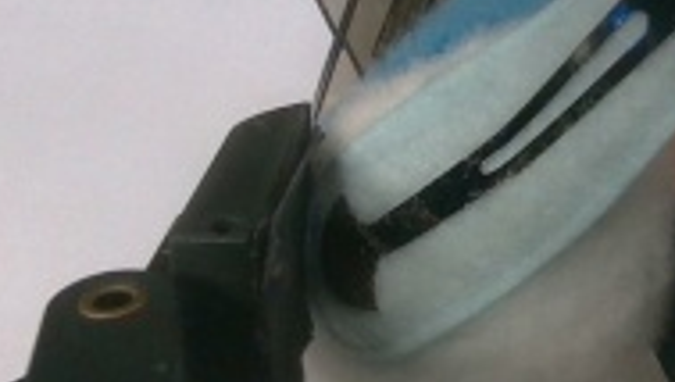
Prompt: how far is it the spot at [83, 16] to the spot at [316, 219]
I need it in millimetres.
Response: 257mm.

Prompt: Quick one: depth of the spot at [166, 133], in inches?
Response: 10.6in.

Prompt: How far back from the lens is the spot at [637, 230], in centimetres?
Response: 8.1cm.

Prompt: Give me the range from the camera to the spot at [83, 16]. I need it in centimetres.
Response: 31.7cm.

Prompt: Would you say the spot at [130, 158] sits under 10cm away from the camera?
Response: No.

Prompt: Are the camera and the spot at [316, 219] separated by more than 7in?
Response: No.

